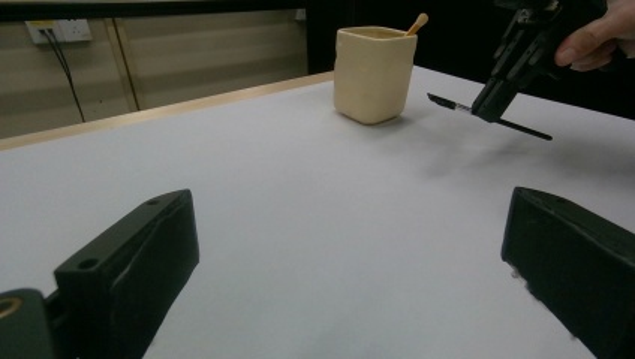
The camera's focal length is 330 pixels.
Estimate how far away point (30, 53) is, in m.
1.087
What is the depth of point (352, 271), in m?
0.227
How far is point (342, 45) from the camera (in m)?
0.406
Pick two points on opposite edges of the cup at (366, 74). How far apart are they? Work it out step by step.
Real size ≈ 9.8 cm
Edges: (334, 71), (409, 79)
Size in pixels = √((409 − 334)² + (79 − 71)²) = 75 px
